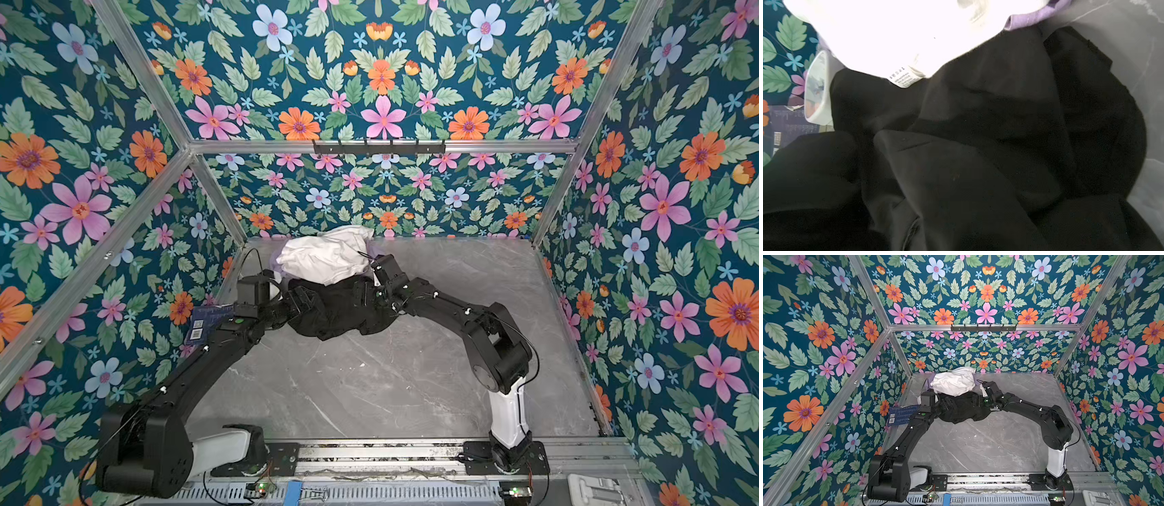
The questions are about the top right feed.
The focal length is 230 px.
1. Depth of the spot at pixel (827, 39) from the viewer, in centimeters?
The spot at pixel (827, 39) sits about 22.6 centimeters away.
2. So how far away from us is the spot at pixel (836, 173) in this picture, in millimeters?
I'd estimate 194 millimeters.
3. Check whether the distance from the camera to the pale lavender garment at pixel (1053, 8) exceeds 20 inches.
no
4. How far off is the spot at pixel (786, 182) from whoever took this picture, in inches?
Approximately 6.5 inches.
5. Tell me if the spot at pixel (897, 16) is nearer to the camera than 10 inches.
yes
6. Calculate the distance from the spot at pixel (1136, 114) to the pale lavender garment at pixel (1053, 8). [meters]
Just about 0.092 meters.
